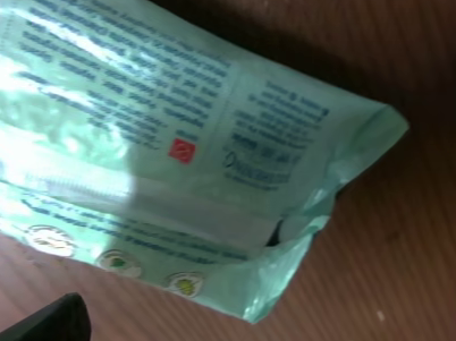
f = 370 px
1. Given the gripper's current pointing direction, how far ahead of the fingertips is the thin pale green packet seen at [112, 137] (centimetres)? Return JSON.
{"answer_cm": 1.2}
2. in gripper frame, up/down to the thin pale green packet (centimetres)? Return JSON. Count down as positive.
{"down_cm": -4.4}
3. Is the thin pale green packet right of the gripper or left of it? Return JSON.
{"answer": "left"}
